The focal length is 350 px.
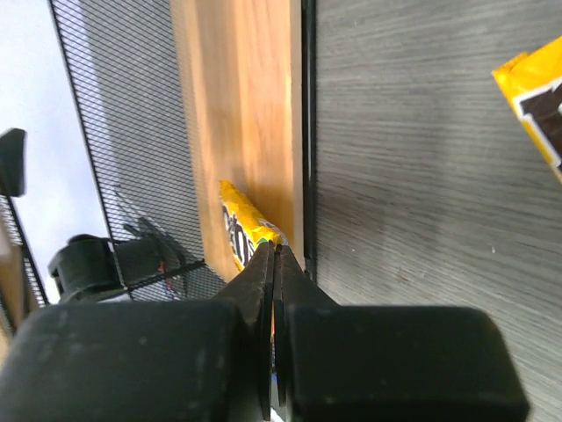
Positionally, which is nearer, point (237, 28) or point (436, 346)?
point (436, 346)

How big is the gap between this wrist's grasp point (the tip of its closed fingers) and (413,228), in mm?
64

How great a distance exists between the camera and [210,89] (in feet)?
0.811

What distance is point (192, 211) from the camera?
15.30 inches

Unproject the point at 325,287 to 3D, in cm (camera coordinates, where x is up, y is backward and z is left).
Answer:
(-5.0, -22.4, -2.8)

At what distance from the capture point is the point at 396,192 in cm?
15.9

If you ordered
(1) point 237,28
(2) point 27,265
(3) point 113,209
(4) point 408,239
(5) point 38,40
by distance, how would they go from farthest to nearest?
1. (3) point 113,209
2. (5) point 38,40
3. (2) point 27,265
4. (1) point 237,28
5. (4) point 408,239

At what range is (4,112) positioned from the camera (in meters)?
0.619

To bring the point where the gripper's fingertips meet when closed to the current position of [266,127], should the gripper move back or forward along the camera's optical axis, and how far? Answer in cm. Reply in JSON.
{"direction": "forward", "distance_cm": 5.4}

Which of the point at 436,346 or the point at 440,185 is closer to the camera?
the point at 436,346

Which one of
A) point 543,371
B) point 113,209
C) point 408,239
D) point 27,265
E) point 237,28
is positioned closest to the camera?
point 543,371

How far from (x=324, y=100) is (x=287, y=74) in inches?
0.92

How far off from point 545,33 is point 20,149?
46.2 centimetres

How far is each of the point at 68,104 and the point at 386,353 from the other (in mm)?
799

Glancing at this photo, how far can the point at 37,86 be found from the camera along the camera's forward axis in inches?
24.90

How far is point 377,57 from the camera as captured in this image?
5.87 inches

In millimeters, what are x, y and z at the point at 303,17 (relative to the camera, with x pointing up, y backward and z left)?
(96, -170, -11)

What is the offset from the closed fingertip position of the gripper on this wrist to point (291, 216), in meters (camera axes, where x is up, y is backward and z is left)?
(0.014, -0.058, -0.009)

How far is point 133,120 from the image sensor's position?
19.51 inches

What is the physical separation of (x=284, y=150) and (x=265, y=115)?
2.5cm

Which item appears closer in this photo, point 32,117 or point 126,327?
point 126,327

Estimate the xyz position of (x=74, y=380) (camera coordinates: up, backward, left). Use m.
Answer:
(-0.015, -0.030, 0.019)

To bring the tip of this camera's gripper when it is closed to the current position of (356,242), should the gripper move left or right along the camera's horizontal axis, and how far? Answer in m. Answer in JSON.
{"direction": "right", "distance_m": 0.043}

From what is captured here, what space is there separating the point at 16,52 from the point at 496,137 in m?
0.773

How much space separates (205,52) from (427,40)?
0.527 ft

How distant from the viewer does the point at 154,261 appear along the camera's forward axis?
0.503m

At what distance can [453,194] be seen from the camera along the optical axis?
13.7cm
